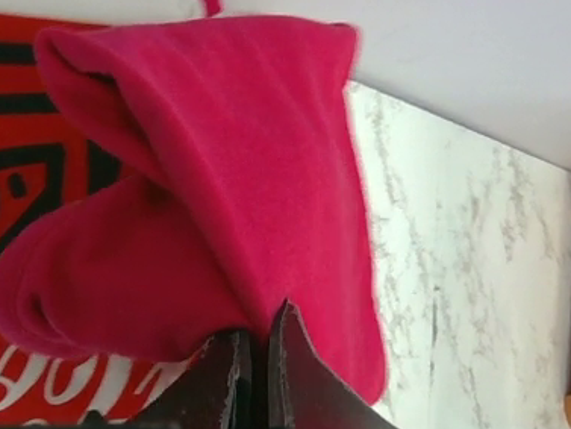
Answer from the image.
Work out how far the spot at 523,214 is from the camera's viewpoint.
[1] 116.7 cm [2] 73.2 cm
[2]
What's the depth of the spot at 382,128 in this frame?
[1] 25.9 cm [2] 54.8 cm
[2]
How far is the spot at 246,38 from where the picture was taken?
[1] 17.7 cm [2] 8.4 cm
[1]
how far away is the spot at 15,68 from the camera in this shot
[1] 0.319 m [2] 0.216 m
[2]
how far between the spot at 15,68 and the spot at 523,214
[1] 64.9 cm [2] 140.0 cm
[1]
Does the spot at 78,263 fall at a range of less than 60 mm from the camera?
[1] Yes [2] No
[2]
